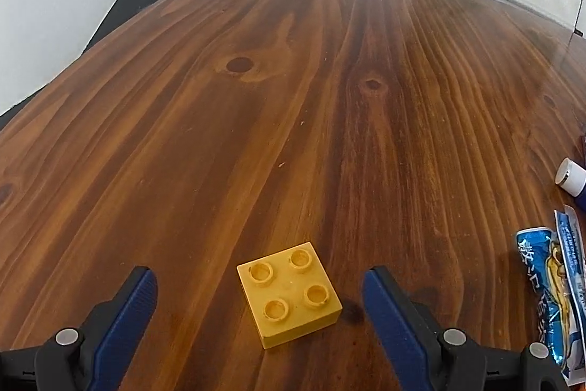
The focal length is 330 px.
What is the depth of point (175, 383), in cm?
10.8
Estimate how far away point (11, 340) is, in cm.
11.5
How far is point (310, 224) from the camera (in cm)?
15.3
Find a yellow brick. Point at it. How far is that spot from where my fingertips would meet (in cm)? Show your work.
Where the fingertips would meet: pixel (256, 268), depth ≈ 13.1 cm
Yellow brick: pixel (290, 295), depth ≈ 11.1 cm
Ahead = object depth − fingertip depth = 11.1 − 13.1 = -2.0 cm
Right of the fingertips ≈ 1.2 cm
Down from the fingertips ≈ 0.5 cm
Total distance = √(ahead² + right² + down²) = √((-2.0)² + 1.2² + 0.5²) = 2.4 cm
